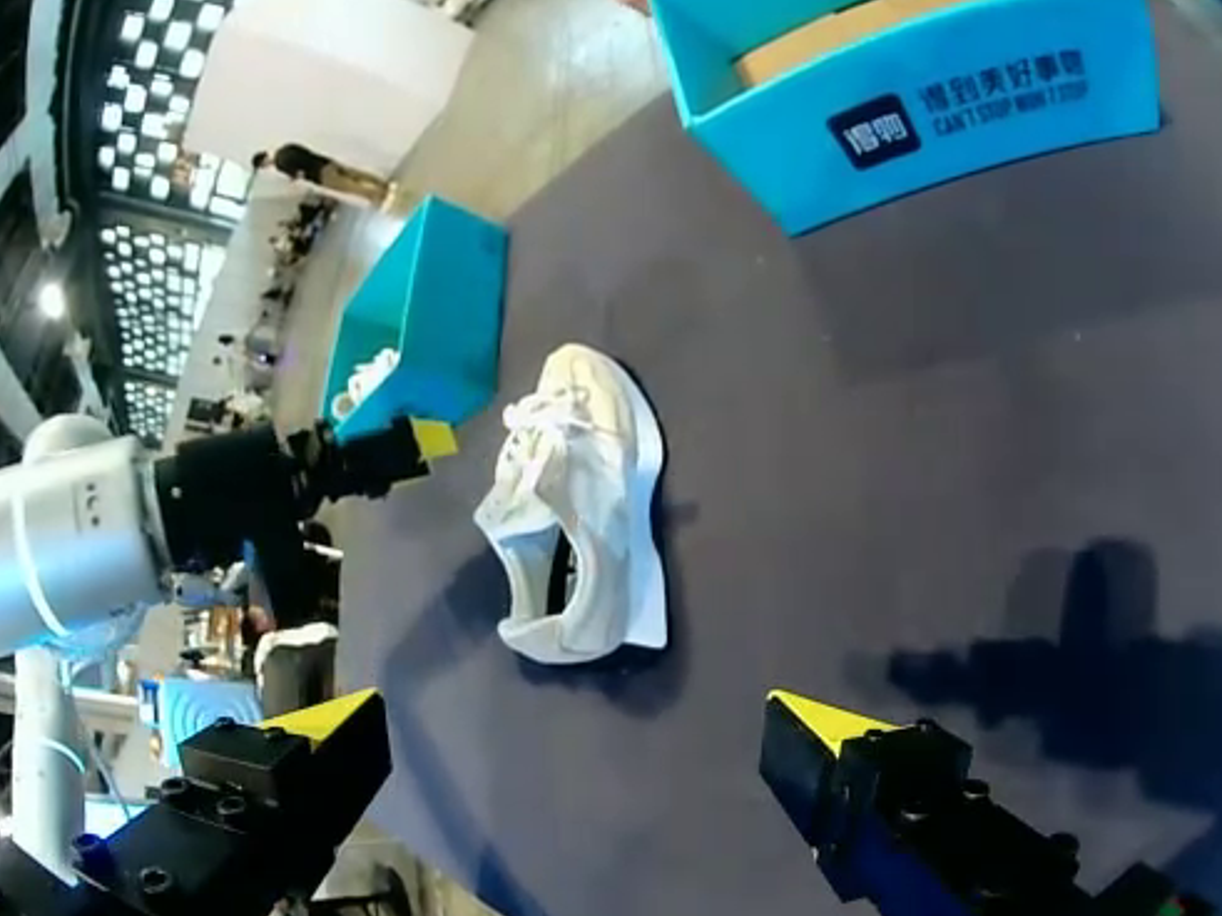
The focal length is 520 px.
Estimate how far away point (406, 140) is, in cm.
450.5
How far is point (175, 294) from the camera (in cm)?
567.4
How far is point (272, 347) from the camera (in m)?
6.65
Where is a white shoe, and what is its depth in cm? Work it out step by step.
Location: (583, 451)
Edge pixels: (481, 506), (650, 503)
Span in pixels = sqrt((650 - 481)^2 + (506 - 503)^2) = 169 px
Actual span: about 13.3 cm
Depth = focal length * actual span / span in pixels = 520 * 13.3 / 169 = 40.9 cm
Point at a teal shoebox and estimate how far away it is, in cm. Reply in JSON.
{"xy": [429, 302], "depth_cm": 60.0}
